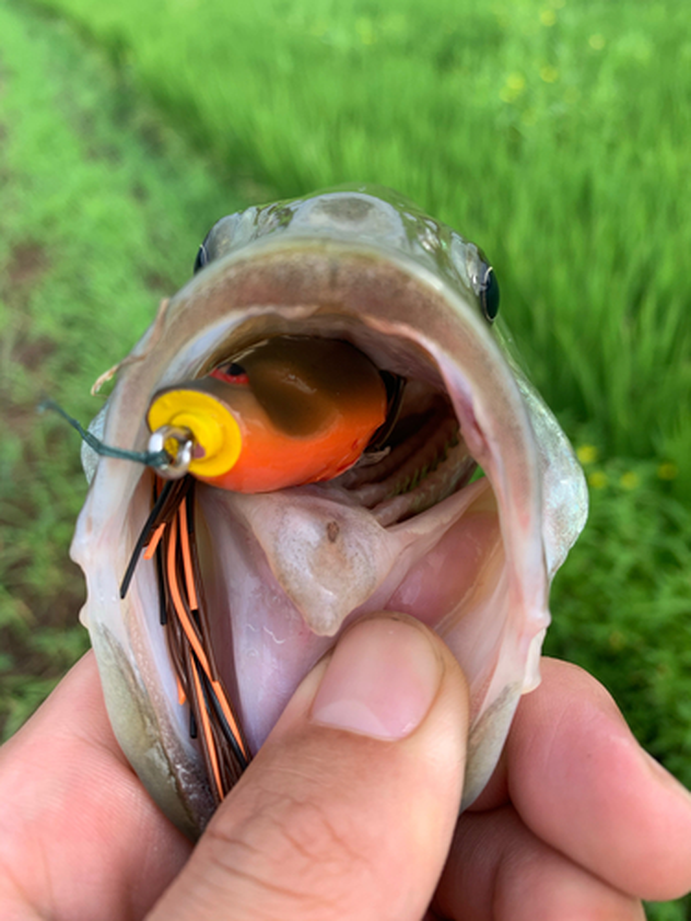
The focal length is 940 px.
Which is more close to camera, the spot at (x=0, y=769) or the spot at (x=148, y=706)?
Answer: the spot at (x=148, y=706)
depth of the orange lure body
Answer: around 13 centimeters
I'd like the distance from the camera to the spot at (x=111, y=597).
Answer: around 13 centimeters
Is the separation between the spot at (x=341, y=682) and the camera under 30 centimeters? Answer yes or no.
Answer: yes
